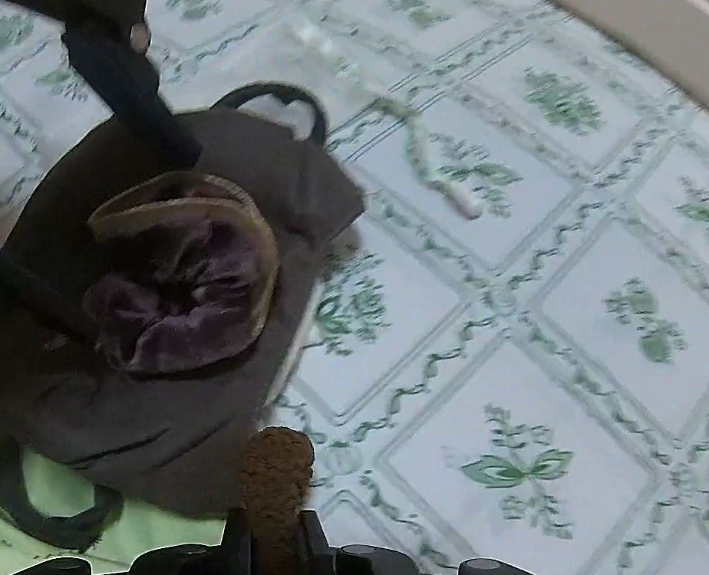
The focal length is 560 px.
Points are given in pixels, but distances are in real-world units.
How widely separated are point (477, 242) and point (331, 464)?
107 millimetres

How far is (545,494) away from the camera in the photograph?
0.587 ft

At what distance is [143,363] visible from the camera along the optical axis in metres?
0.156

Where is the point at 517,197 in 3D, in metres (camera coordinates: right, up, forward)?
(0.071, 0.041, 0.243)

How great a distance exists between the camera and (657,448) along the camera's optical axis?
188mm

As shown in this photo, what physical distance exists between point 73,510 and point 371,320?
12.3cm

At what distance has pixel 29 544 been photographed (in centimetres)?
13.8

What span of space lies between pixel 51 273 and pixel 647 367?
0.223 m

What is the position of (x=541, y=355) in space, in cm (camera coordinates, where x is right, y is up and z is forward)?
(7.0, -2.3, 20.5)

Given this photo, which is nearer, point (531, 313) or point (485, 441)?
point (485, 441)

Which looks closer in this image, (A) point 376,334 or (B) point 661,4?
(A) point 376,334

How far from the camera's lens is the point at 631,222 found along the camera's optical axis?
24.1 cm

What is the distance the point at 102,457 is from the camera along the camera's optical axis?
0.136 meters

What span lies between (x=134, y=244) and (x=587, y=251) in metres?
0.177

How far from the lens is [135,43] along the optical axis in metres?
0.134

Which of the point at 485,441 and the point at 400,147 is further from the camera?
the point at 400,147

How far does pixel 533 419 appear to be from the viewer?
193 millimetres

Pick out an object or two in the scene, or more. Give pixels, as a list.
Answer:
- brown fuzzy hair ring (277,507)
